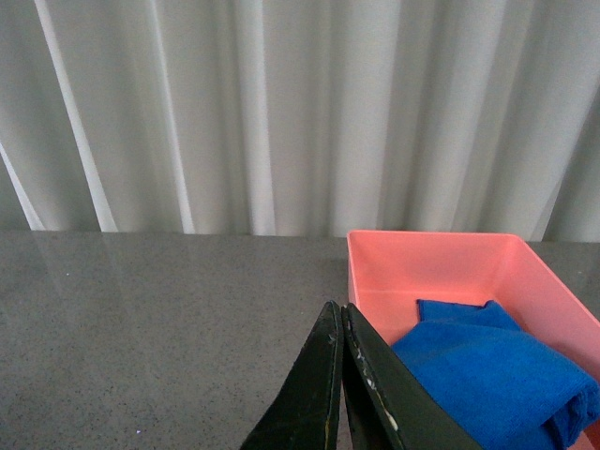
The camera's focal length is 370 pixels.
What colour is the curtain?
Pale grey
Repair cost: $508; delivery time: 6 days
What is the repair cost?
$508
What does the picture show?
A blue cloth lies in a salmon-pink bin on a dark grey surface, with black gripper fingers in front.
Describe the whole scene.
Black gripper fingers reach up from the bottom edge over a dark grey, speckled surface. To the right is an open salmon-pink bin holding a crumpled blue cloth. A pale grey curtain with vertical folds hangs across the back.
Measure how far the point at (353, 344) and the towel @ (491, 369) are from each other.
It comes to 33.5cm.
